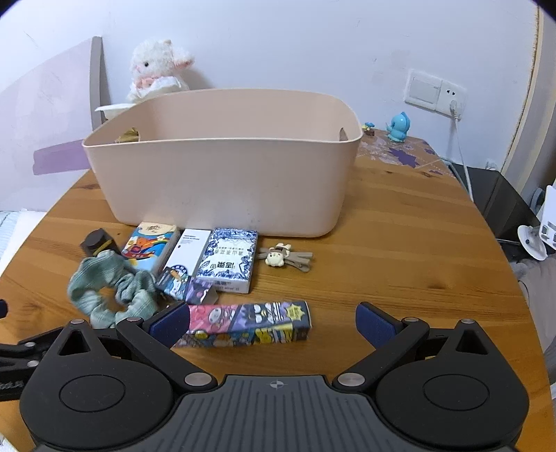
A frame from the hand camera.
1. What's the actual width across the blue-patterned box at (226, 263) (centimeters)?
4.7
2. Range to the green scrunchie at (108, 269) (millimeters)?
196
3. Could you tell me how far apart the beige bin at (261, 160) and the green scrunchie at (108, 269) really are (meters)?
0.163
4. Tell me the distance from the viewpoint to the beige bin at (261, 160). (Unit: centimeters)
20.3
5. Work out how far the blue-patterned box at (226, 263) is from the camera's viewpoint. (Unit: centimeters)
22.8
